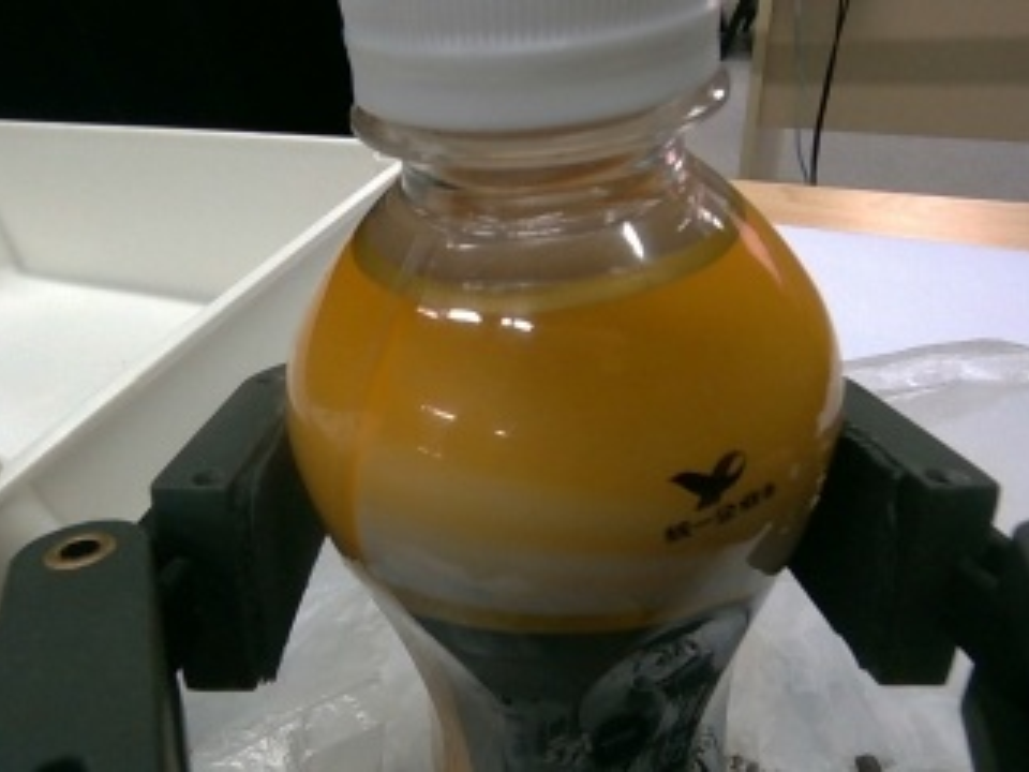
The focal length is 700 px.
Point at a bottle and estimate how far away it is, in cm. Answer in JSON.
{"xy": [564, 368], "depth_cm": 6.1}
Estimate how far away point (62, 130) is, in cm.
32.1
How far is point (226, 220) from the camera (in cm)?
30.9
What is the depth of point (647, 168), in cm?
6.7
